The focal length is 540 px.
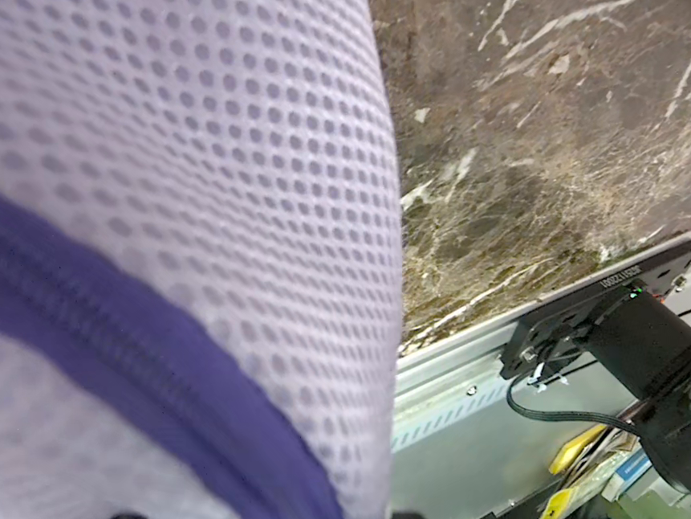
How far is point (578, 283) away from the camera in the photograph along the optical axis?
0.434 metres

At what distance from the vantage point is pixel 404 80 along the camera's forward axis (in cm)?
20.0

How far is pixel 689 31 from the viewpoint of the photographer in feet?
0.940

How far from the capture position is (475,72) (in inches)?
8.63

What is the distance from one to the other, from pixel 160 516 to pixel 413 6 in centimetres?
16.0

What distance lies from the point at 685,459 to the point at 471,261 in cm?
21.5

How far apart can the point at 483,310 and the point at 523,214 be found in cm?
7.8

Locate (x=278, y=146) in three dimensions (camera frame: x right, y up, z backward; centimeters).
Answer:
(-1.4, 2.1, -10.7)

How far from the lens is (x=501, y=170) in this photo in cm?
27.5

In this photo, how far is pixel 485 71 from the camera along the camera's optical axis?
0.221m

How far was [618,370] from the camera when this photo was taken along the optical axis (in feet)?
1.506

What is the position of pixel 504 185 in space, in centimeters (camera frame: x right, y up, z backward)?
(7.7, 3.6, -28.5)

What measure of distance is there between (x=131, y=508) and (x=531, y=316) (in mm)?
371

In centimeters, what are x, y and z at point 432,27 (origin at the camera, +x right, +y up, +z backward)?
(2.9, 7.6, -19.2)

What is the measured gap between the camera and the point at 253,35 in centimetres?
10.0

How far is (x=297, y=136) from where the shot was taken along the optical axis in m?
0.109
